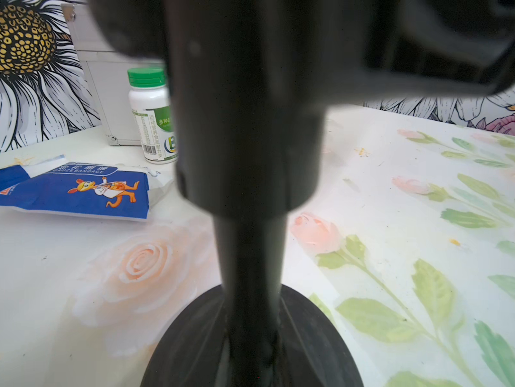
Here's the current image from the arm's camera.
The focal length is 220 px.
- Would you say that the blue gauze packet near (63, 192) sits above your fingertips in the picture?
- yes
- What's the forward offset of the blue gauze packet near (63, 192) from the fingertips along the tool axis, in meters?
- about 0.11 m
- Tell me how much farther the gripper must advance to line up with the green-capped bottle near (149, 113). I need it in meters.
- about 0.21 m
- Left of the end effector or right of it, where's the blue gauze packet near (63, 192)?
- left
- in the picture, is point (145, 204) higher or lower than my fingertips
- higher
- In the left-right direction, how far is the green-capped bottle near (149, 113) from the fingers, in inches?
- left: 5 in
